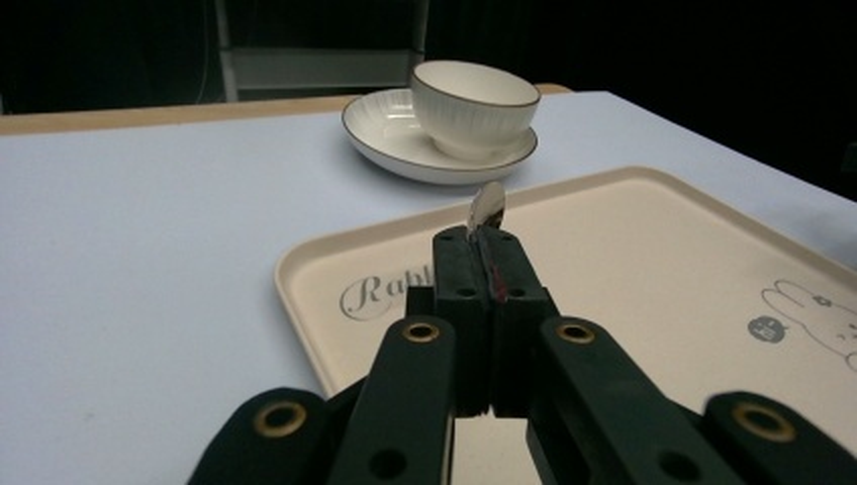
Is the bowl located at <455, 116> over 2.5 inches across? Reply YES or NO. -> YES
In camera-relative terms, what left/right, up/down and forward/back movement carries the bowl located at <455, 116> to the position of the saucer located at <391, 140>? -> left 2.3 inches, down 0.2 inches and forward 2.6 inches
